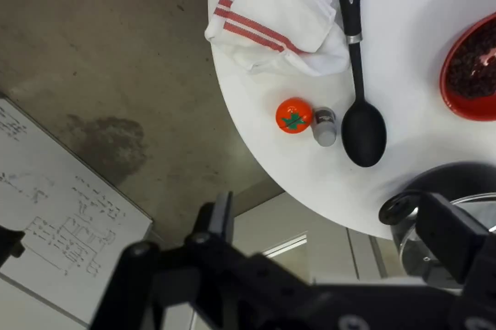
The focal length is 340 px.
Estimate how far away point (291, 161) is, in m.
0.640
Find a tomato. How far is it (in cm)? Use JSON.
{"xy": [294, 115], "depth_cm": 53.7}
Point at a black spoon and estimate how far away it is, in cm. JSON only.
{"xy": [364, 133], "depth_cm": 54.4}
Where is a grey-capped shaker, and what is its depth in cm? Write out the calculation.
Location: (324, 127)
Opposite edges: (311, 128), (336, 125)
Apparent size = sqrt((336 - 311)^2 + (128 - 125)^2) = 25 px
Real size: about 3.8 cm
Depth = focal length * real size / apparent size = 340 * 3.8 / 25 = 51.7 cm
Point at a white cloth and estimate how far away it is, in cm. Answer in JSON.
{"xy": [283, 31], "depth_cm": 47.9}
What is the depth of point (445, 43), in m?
0.500
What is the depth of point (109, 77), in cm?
137.3
